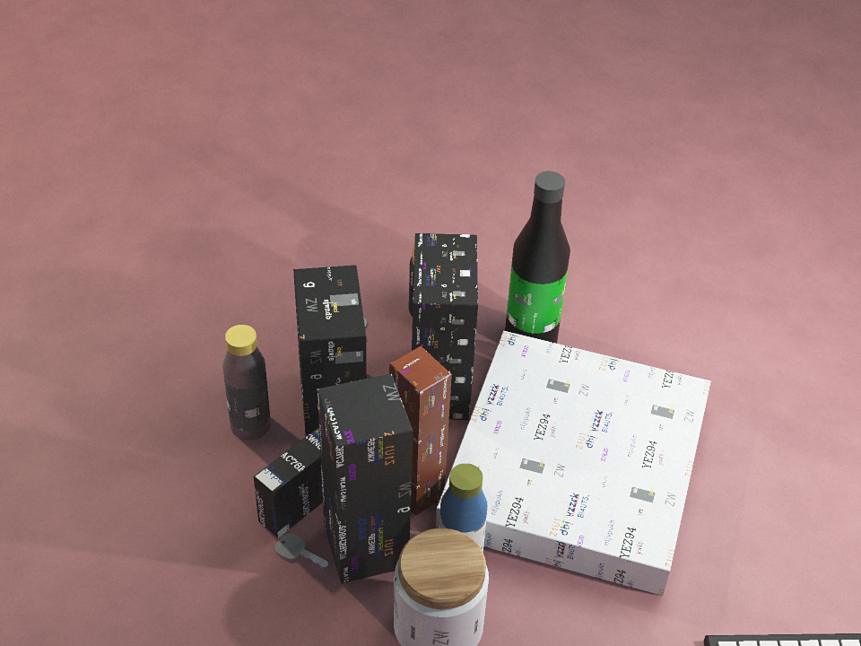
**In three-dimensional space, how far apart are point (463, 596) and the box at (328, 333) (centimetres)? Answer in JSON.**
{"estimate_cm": 29}

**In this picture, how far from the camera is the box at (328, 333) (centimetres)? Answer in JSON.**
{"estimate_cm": 126}

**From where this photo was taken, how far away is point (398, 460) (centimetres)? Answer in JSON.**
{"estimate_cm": 114}

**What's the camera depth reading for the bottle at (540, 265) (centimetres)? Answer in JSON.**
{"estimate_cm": 136}

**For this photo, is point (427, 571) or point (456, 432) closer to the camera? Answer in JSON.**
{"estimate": "point (427, 571)"}

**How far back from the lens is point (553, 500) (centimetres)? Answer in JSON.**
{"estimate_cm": 127}

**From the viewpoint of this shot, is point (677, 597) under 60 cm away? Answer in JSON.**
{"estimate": false}

